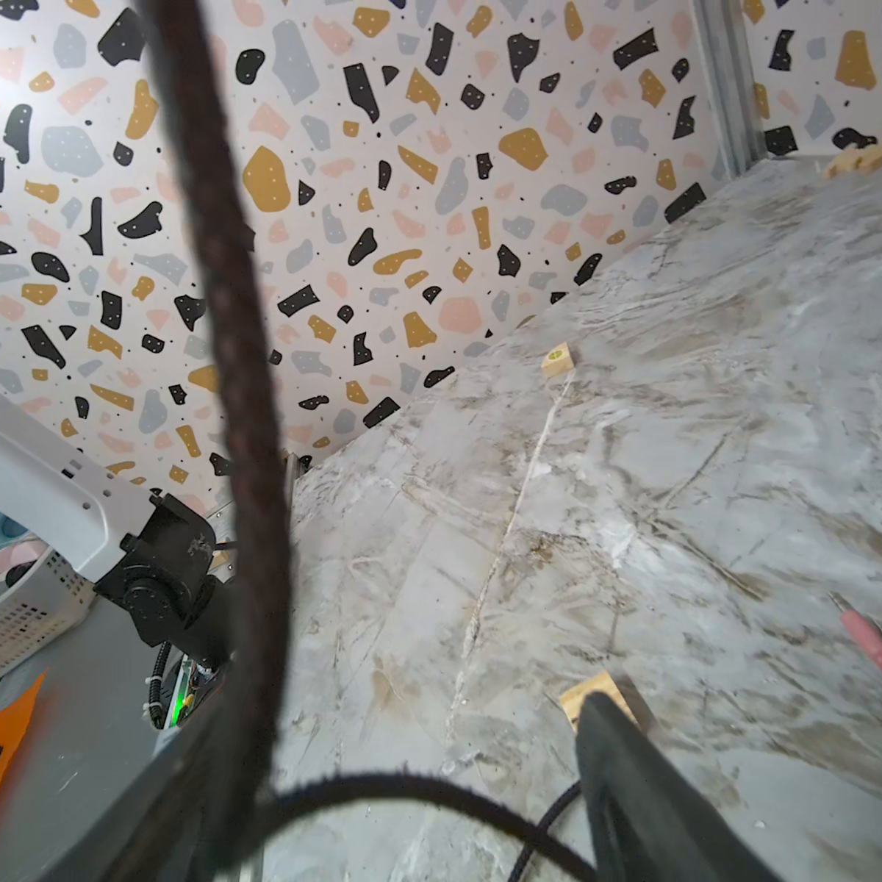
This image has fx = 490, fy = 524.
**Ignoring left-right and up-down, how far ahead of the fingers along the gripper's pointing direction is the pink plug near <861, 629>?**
10.0 cm

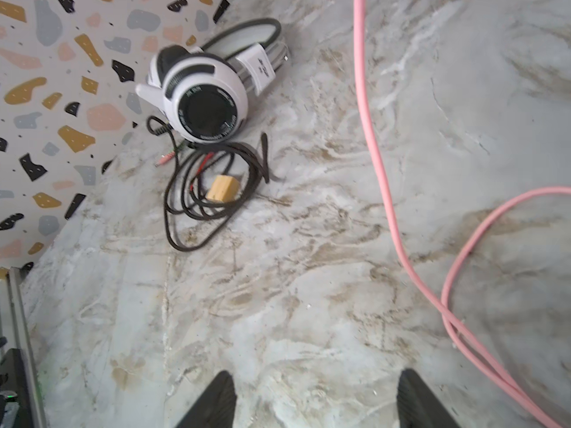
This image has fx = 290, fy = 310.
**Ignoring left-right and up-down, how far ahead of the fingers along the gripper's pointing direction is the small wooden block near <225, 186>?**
25.5 cm

